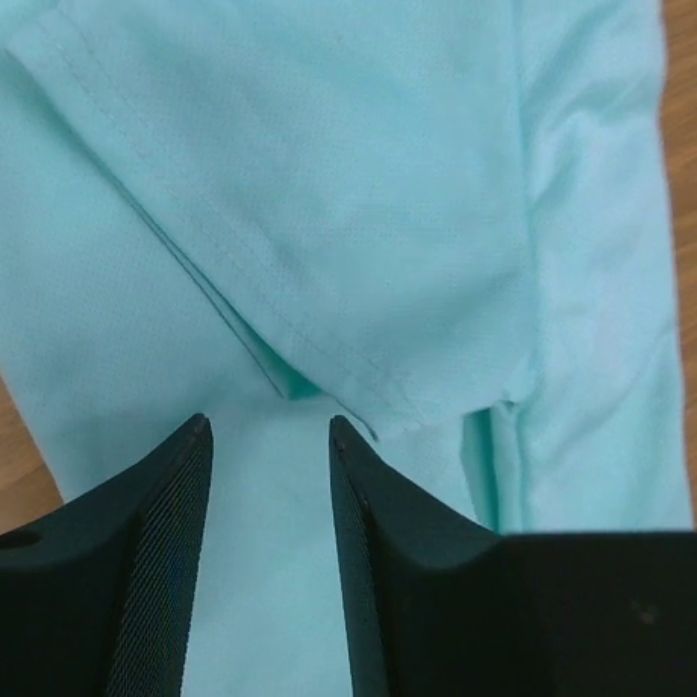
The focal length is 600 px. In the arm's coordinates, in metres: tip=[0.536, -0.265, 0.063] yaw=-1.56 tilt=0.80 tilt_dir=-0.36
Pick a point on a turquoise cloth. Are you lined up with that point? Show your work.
Turquoise cloth: pixel (268, 208)
Spot straight below the gripper: (233, 401)
Error right in the picture ≈ 0.010 m
Error up in the picture ≈ 0.057 m
Picture right, in the arm's axes = (cos(yaw), sin(yaw)) = (cos(-1.56), sin(-1.56)) = (0.011, -1.000)
Picture up, in the arm's axes = (-sin(yaw), cos(yaw)) = (1.000, 0.011)
Move = error right × picture right + error up × picture up = 0.010 × (0.011, -1.000) + 0.057 × (1.000, 0.011) = (0.057, -0.009) m
Goal = tip + move = (0.536, -0.265) + (0.057, -0.009) = (0.593, -0.274) m
Distance to move = √(0.057² + (-0.009)²) = 0.058 m
Lined up (within 0.02 m)? 0.058 ≥ 0.02, so no
